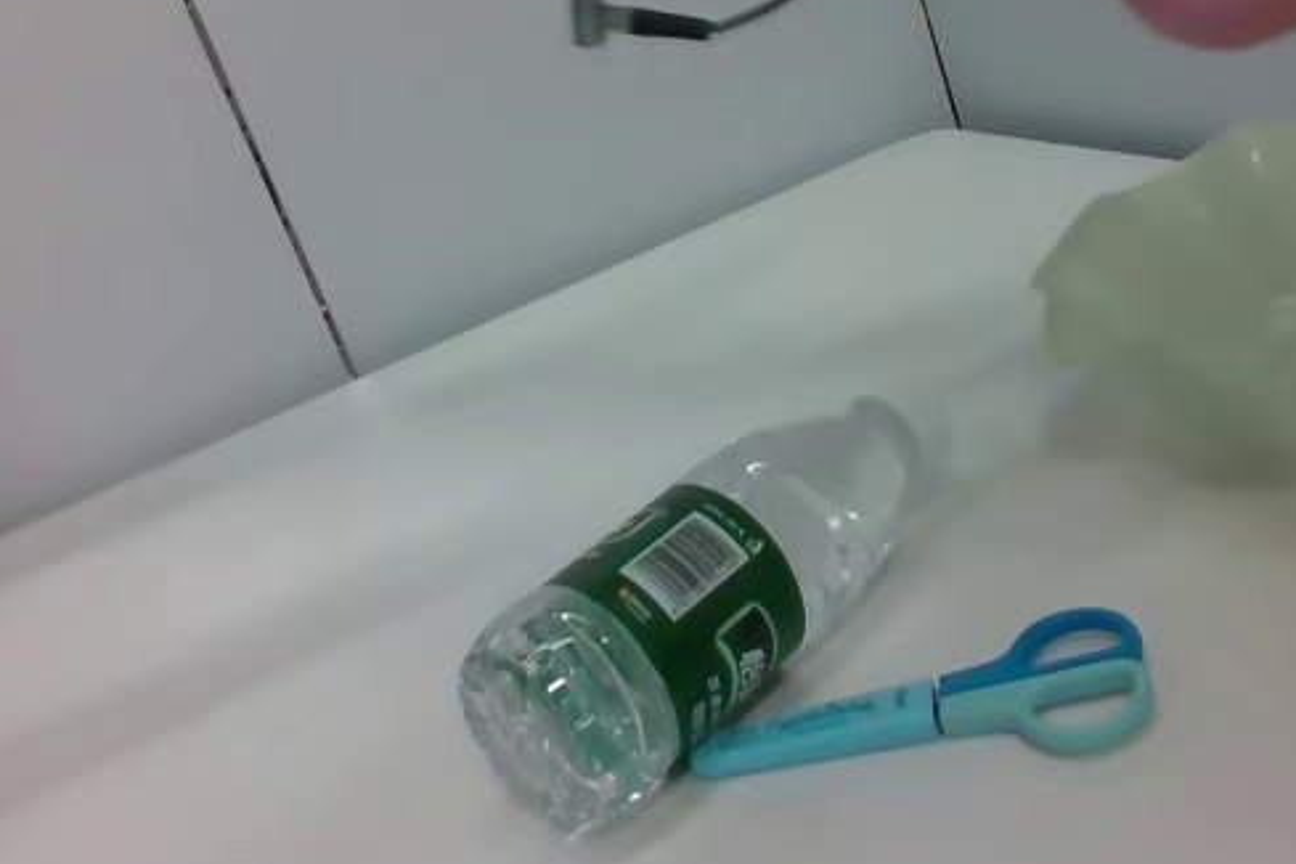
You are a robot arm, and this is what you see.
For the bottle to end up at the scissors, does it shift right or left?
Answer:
Right
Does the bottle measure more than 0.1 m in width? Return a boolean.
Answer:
False
